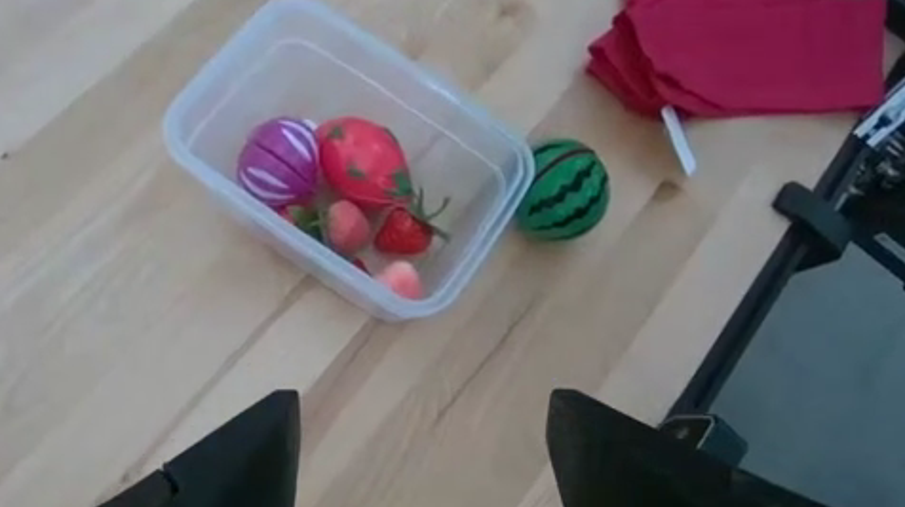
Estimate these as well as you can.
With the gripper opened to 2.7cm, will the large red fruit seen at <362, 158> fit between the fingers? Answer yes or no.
No.
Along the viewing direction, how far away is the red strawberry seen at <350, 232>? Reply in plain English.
36.6cm, roughly.
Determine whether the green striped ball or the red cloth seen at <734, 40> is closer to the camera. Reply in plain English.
That would be the green striped ball.
